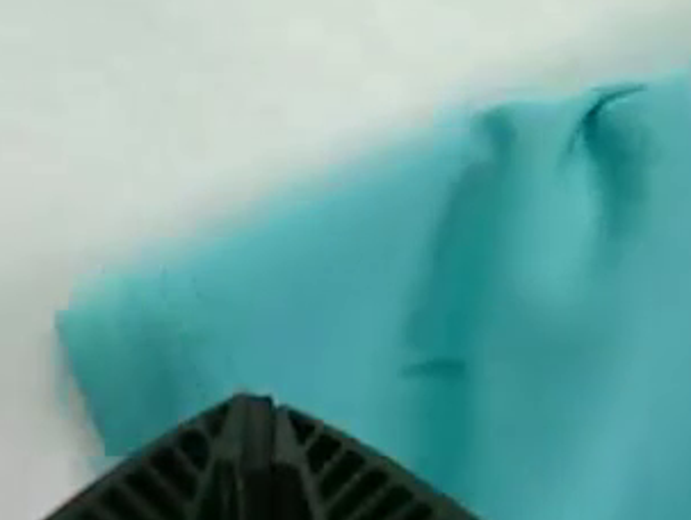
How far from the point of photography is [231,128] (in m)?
0.164

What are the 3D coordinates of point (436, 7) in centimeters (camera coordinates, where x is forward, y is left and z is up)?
(16.0, -1.4, 3.9)

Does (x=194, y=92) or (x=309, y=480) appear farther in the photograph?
(x=194, y=92)

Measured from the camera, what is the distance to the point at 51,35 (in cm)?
16.5

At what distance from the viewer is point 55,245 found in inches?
6.60

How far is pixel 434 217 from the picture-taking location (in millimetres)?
163

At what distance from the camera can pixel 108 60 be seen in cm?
16.4

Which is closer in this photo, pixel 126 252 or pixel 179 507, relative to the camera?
pixel 179 507

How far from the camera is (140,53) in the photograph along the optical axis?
6.45 inches

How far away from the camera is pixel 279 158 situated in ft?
0.538

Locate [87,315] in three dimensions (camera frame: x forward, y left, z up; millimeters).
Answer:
(168, 42, -9)

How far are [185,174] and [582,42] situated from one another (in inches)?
2.56

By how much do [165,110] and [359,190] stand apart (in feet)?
0.110

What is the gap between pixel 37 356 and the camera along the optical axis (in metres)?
0.170

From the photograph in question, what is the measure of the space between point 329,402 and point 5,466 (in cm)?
5.6

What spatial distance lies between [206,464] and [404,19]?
79mm

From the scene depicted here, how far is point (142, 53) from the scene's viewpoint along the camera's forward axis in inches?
6.45

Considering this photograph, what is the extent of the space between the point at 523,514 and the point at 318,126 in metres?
0.071

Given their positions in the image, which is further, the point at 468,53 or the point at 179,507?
the point at 468,53

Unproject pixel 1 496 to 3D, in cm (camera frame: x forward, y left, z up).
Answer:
(17.3, 5.8, -4.0)
